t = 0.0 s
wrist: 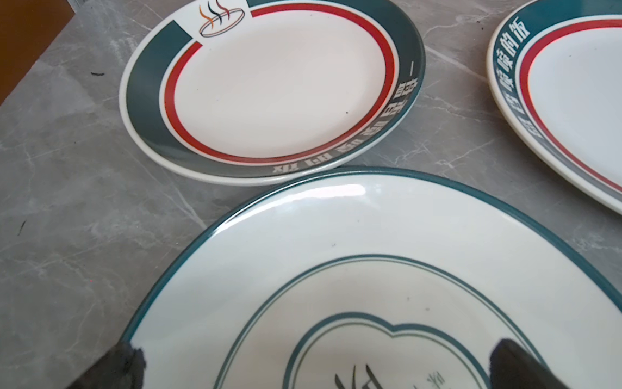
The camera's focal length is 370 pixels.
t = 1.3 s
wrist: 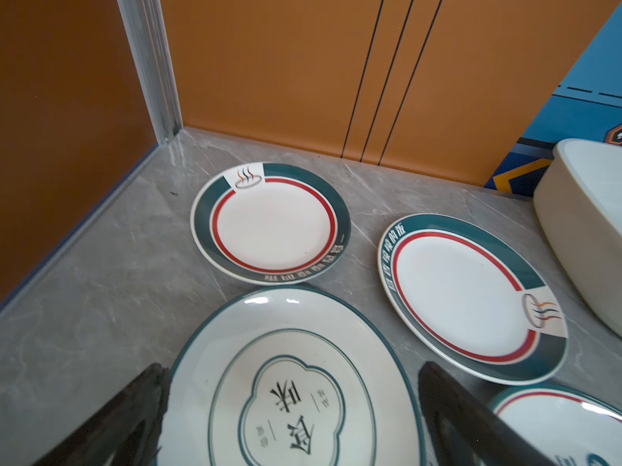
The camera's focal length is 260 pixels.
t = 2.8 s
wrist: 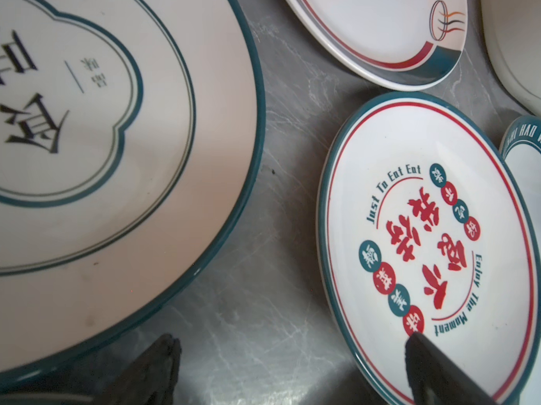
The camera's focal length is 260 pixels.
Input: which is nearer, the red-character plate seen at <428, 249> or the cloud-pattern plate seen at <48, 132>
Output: the cloud-pattern plate
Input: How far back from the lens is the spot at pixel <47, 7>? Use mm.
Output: ~122 mm
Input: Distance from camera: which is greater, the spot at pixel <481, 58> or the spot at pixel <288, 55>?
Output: the spot at pixel <481, 58>
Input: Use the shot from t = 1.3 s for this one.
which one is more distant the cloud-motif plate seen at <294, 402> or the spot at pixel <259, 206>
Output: the spot at pixel <259, 206>
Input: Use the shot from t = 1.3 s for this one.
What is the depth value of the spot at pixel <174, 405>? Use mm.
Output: ~193 mm
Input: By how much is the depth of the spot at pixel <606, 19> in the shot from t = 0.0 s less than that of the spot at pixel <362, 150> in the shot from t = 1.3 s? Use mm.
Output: 255 mm
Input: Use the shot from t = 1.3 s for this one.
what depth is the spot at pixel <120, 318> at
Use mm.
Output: ~241 mm
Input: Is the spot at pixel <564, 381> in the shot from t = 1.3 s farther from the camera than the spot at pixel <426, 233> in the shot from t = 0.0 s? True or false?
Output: true
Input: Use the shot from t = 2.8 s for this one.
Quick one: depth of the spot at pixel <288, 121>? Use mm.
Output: ~165 mm
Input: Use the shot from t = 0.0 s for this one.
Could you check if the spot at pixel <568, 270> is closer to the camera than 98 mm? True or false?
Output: false
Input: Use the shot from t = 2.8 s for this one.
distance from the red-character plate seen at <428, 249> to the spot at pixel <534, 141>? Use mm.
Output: ~212 mm
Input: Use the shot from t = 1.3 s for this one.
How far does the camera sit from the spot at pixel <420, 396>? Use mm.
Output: ~102 mm
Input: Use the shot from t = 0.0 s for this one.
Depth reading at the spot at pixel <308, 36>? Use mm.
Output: ~279 mm
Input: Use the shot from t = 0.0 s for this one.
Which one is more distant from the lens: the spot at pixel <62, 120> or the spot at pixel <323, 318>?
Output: the spot at pixel <62, 120>
